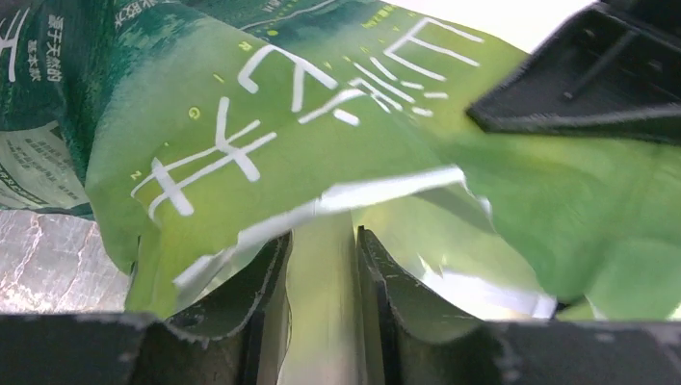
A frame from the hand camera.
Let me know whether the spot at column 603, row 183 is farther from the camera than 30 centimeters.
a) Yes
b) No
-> b
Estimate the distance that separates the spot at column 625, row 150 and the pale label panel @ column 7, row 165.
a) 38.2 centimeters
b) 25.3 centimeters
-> b
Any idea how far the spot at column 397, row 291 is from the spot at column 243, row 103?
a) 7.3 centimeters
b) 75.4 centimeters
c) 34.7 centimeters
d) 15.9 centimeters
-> a
